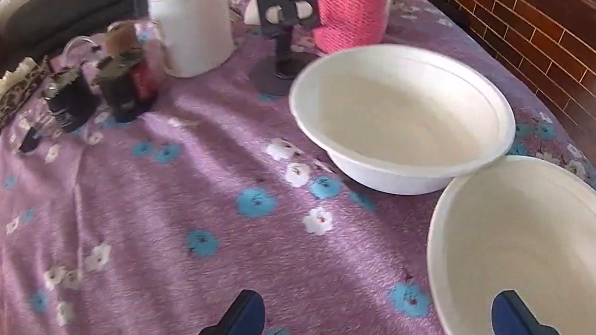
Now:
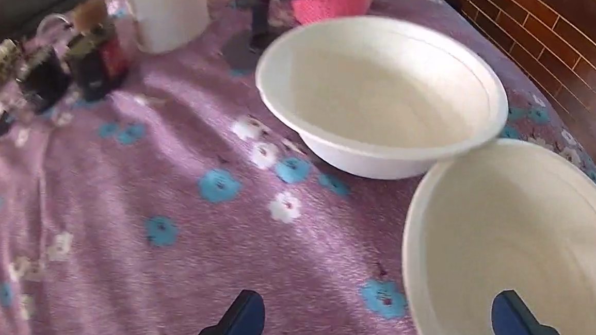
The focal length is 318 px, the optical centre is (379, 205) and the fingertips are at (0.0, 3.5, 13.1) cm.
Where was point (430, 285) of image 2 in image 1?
[451, 287]
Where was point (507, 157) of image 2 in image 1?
[517, 172]
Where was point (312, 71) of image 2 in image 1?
[338, 97]
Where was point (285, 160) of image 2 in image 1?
[318, 178]
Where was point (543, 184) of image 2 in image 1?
[550, 196]
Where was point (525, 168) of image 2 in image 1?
[534, 182]
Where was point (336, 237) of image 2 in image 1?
[366, 246]
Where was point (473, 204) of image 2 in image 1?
[487, 215]
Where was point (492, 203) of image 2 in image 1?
[504, 214]
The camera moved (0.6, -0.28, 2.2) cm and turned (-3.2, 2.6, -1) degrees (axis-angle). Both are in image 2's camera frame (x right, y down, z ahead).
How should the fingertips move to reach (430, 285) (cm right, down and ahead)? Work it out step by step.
In image 1: (451, 287)
Lens distortion: too large to triangulate
Estimated depth ≈ 13.4 cm
Right of the camera = (x - centre x) × depth / focal length = (430 - 379) × 13.4 / 318 = 2.1 cm
Down from the camera = (y - centre y) × depth / focal length = (285 - 205) × 13.4 / 318 = 3.4 cm
Offset = (right, down, depth) - fingertips = (2.1, 3.4, 13.4) - (0.0, 3.5, 13.1) = (2.1, -0.1, 0.3) cm
Is that point where the fingertips would close? maybe
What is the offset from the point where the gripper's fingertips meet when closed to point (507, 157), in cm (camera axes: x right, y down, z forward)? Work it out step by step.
In image 1: (517, 172)
Lens distortion: small
Corrected for the turn = (517, 172) rotated by (3.2, -2.6, 1) degrees = (502, 157)
Parallax in x = 502 - 507 = -5 px, too small to triangulate
Estimated depth ≈ 16.7 cm
Right of the camera ≈ 7.2 cm
Down from the camera ≈ -2.7 cm
Offset = (right, down, depth) - fingertips = (7.2, -2.7, 16.7) - (0.0, 3.5, 13.1) = (7.2, -6.2, 3.6) cm
Is that point where the fingertips would close? no
